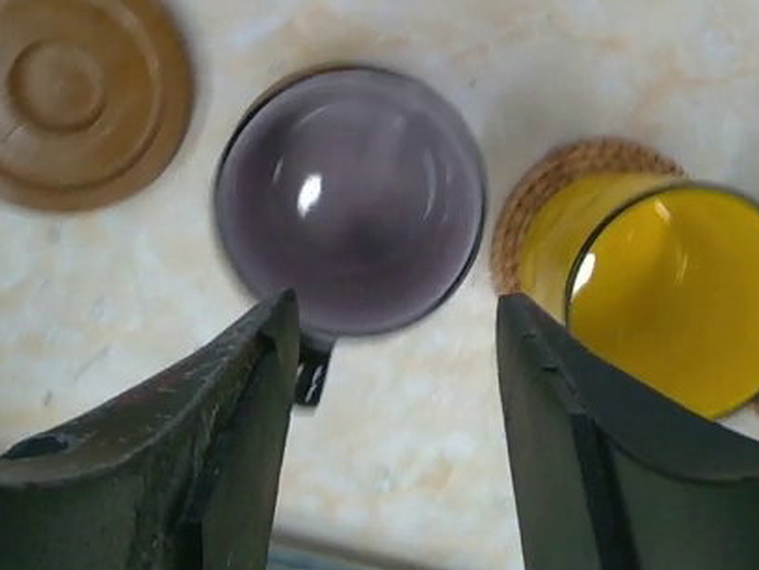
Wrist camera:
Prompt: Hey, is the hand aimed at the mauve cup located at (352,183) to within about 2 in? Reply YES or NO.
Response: NO

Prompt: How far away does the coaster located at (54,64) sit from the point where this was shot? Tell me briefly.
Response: Estimated at 11.9 in.

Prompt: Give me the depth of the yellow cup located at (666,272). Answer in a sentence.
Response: It's roughly 13.1 in from the lens.

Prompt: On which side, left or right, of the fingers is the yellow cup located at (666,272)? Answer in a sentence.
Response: I'm going with right.

